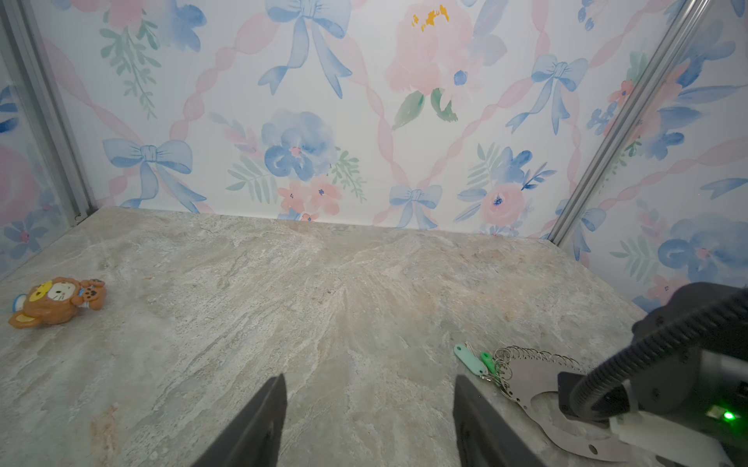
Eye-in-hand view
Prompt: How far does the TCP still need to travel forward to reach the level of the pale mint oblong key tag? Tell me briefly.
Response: 19.8 centimetres ahead.

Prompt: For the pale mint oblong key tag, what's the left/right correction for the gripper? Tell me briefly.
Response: For the pale mint oblong key tag: 14.3 centimetres right.

